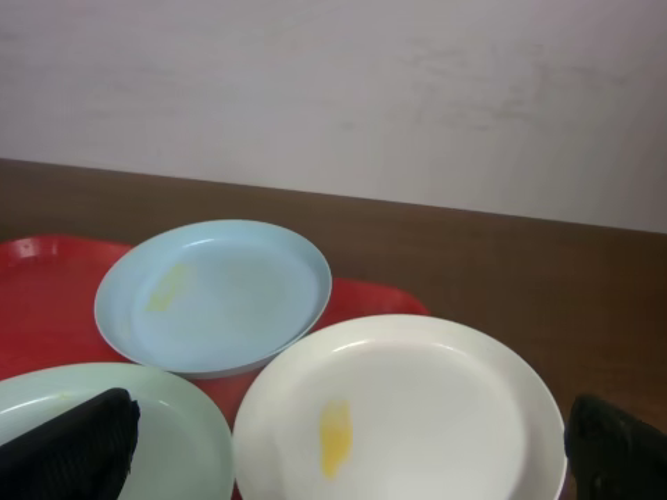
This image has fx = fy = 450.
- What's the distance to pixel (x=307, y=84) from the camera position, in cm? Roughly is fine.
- Maybe 57 cm.
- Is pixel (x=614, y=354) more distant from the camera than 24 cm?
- Yes
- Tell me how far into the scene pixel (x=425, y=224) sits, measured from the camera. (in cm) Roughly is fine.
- Depth: 56 cm.
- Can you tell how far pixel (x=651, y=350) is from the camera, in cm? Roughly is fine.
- 37 cm or so.
